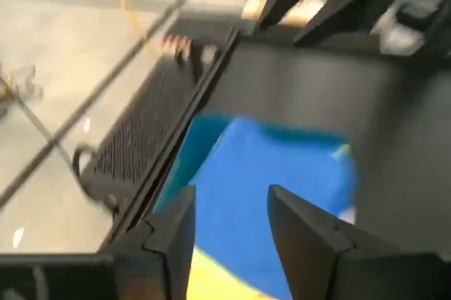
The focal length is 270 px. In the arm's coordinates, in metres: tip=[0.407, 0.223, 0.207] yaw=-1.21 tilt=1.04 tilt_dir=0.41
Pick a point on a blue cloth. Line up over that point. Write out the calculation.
Blue cloth: at (255, 160)
Going straight down, the gripper lands at: (237, 281)
Offset right in the image ≈ 0.025 m
Offset up in the image ≈ 0.115 m
Image right, in the arm's axes = (cos(yaw), sin(yaw)) = (cos(-1.21), sin(-1.21)) = (0.353, -0.936)
Image up, in the arm's axes = (-sin(yaw), cos(yaw)) = (0.936, 0.353)
Move = offset right · image right + offset up · image up = 0.025 · (0.353, -0.936) + 0.115 · (0.936, 0.353) = (0.116, 0.017) m
Target = tip + move = (0.407, 0.223) + (0.116, 0.017) = (0.523, 0.240) m
Length of the move = √(0.116² + 0.017²) = 0.117 m
Lined up already (within 0.02 m)? 0.117 ≥ 0.02, so no
